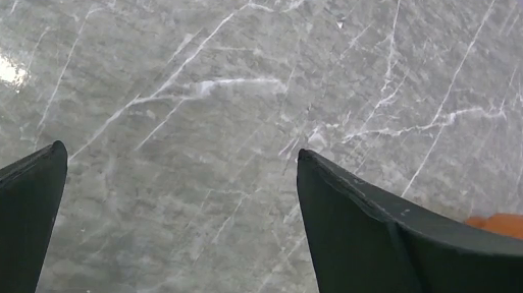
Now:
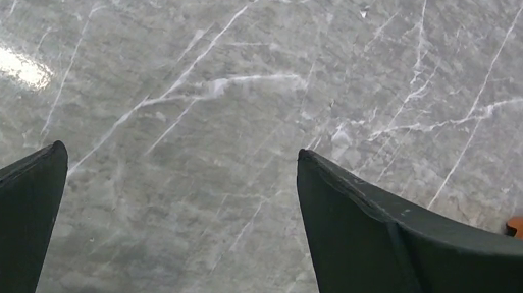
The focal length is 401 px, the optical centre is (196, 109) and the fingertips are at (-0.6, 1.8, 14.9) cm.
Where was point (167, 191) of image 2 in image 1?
[155, 185]
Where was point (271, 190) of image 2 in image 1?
[251, 187]
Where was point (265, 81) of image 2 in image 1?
[248, 85]
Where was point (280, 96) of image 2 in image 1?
[262, 98]
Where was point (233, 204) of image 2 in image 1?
[216, 199]
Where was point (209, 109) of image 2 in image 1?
[196, 109]
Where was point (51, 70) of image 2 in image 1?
[48, 67]
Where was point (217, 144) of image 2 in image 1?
[202, 142]
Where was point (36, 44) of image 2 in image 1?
[35, 42]
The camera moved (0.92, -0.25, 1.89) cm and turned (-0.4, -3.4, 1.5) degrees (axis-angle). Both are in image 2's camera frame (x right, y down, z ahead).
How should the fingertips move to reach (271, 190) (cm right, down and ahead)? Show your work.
Same point in image 1: (251, 187)
Lens distortion: small
Without the rotation = (251, 187) rotated by (0.4, 3.4, -1.5) degrees = (277, 183)
Disparity in y = 183 − 190 = -7 px, too small to triangulate
Depth ≈ 33.7 cm
Right of the camera = (x − centre x) × depth / focal length = (271 − 196) × 33.7 / 401 = 6.3 cm
Down from the camera = (y − centre y) × depth / focal length = (190 − 109) × 33.7 / 401 = 6.8 cm
Offset = (right, down, depth) − fingertips = (6.3, 6.8, 33.7) − (-0.6, 1.8, 14.9) = (6.9, 5.0, 18.8) cm
Between the fingers? no
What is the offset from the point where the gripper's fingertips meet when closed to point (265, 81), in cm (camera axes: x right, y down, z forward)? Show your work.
Same point in image 1: (248, 85)
Lens distortion: small
Without the rotation = (248, 85) rotated by (0.4, 3.4, -1.5) degrees = (272, 80)
Disparity in x = 272 − 265 = 7 px, too small to triangulate
Depth ≈ 34.2 cm
Right of the camera = (x − centre x) × depth / focal length = (265 − 196) × 34.2 / 401 = 5.9 cm
Down from the camera = (y − centre y) × depth / focal length = (81 − 109) × 34.2 / 401 = -2.4 cm
Offset = (right, down, depth) − fingertips = (5.9, -2.4, 34.2) − (-0.6, 1.8, 14.9) = (6.5, -4.2, 19.3) cm
Between the fingers? no
